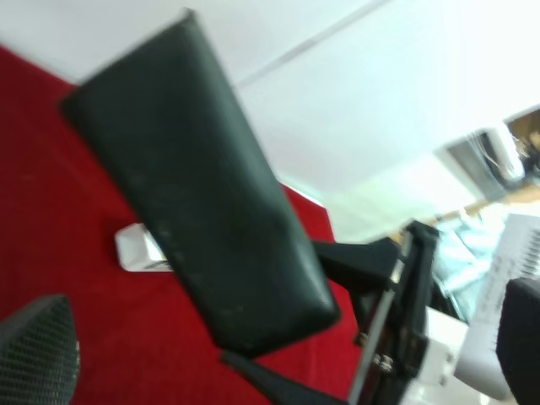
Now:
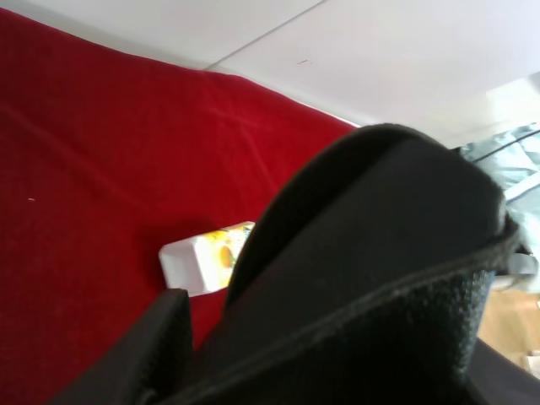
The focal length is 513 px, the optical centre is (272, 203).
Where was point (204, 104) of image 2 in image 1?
hidden
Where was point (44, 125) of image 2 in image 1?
[23, 137]
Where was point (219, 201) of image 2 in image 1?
hidden
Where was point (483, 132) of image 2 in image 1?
[405, 211]
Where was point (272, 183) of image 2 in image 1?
hidden
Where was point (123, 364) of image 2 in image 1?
on the gripper
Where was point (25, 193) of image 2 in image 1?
[6, 177]
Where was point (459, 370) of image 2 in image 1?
on the gripper
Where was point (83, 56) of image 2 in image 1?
[56, 99]
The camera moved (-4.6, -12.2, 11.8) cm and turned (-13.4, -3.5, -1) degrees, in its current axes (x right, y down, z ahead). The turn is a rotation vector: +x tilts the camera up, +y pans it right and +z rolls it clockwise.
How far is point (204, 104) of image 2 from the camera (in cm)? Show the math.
In image 1: hidden, so can't triangulate
Depth ≈ 48.9 cm
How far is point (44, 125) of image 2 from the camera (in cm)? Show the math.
In image 1: (23, 137)
Lens distortion: small
Corrected for the turn = (23, 137) rotated by (13.4, 3.5, 1) degrees = (49, 8)
Shift in y = 8 - 125 = -117 px
Pixels from centre = 8 - 203 = -195 px
Depth = (focal length * move down - pixels from centre * move ahead) / shift = (513 * (-12.2) - (-195) * 11.8) / (-117) = (-6258.6 - (-2301)) / (-117) = -3957.6 / (-117) = 33.8 cm
